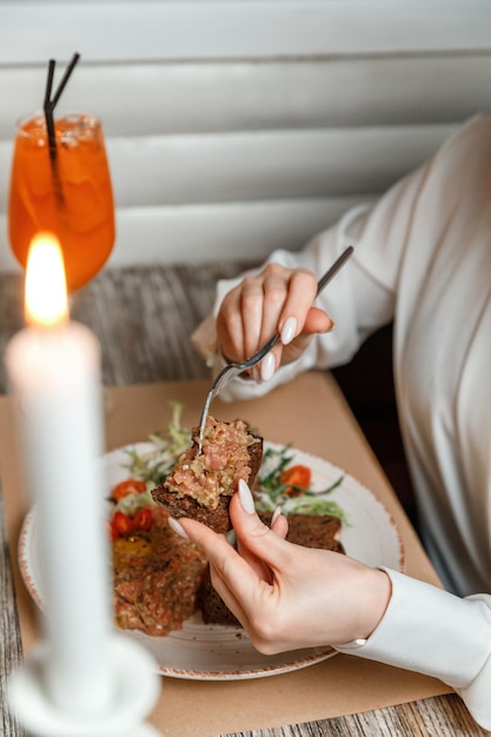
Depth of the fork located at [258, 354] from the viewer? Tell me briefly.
Approximately 106.1 cm.
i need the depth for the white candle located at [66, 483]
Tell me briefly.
About 52.6 cm.
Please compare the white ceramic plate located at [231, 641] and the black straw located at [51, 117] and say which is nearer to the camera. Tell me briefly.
Looks like the white ceramic plate.
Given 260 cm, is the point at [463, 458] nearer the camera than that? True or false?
true
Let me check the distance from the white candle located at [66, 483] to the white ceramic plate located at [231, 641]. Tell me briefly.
Estimated: 46.5 cm.
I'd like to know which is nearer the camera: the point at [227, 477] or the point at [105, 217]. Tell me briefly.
That would be the point at [227, 477].
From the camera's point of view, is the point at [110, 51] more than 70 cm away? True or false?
true
